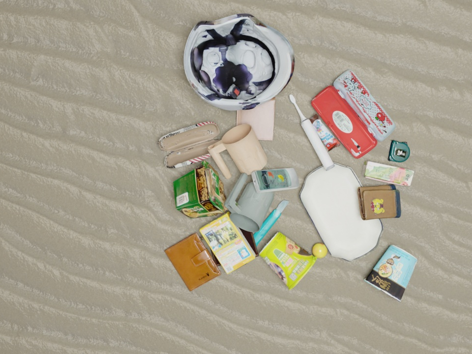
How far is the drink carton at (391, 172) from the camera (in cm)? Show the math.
Edges: (364, 169), (412, 179)
Physical span ≈ 12.8 cm
Apparent span = √((412 - 364)² + (179 - 169)²) = 49 px
Focal length ≈ 450 px
Depth = focal length · physical span / apparent span = 450 · 12.8 / 49 = 117.6 cm
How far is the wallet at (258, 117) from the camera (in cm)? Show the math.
Edges: (272, 99), (272, 140)
Physical span ≈ 10.8 cm
Apparent span = 140 - 99 = 41 px
Depth = focal length · physical span / apparent span = 450 · 10.8 / 41 = 118.5 cm
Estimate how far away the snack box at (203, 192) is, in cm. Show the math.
Edges: (203, 160), (203, 217)
Physical span ≈ 14.2 cm
Apparent span = 217 - 160 = 57 px
Depth = focal length · physical span / apparent span = 450 · 14.2 / 57 = 112.1 cm
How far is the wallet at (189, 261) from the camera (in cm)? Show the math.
Edges: (179, 240), (205, 283)
Physical span ≈ 13.2 cm
Apparent span = √((205 - 179)² + (283 - 240)²) = 50 px
Depth = focal length · physical span / apparent span = 450 · 13.2 / 50 = 118.8 cm
